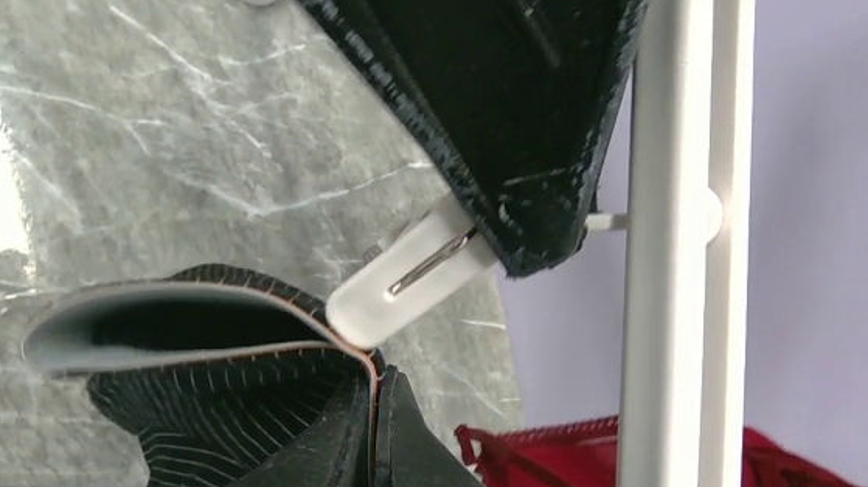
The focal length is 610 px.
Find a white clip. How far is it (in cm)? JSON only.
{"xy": [440, 250], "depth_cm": 11.4}
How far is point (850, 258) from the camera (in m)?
0.43
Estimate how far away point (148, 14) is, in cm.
45.4
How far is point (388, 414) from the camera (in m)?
0.11
